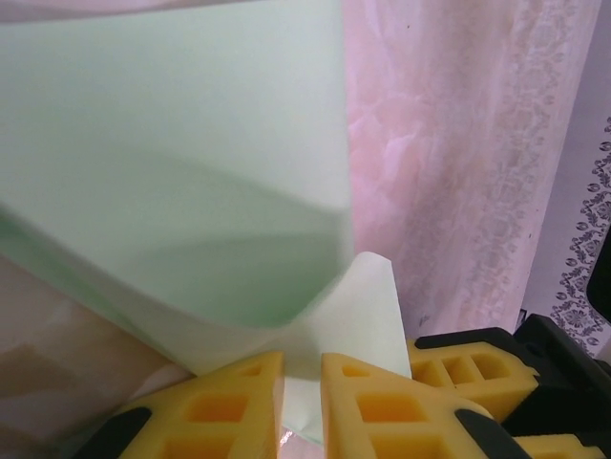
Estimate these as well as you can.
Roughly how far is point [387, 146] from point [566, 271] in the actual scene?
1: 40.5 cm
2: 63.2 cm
2
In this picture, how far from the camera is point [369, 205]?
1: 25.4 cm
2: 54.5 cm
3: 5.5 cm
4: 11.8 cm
4
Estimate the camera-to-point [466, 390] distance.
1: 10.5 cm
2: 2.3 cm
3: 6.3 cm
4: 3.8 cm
1
